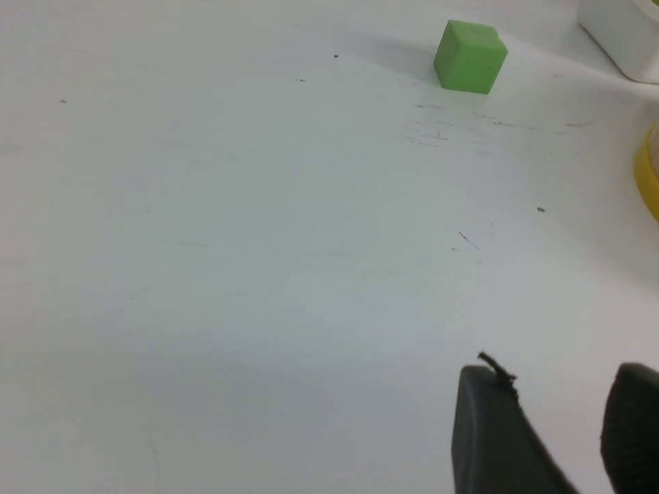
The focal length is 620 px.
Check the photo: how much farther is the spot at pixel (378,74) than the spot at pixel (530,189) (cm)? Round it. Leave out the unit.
7
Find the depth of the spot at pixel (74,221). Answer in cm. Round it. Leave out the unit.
29
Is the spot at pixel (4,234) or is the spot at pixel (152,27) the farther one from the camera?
spot at pixel (152,27)
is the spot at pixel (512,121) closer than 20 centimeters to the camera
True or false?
false
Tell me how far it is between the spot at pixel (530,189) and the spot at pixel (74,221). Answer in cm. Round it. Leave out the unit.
26
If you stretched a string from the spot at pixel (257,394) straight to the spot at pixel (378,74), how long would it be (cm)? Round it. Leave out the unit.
29
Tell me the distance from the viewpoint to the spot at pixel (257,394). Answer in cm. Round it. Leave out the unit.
24
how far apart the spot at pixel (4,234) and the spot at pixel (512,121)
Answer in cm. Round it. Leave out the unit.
33
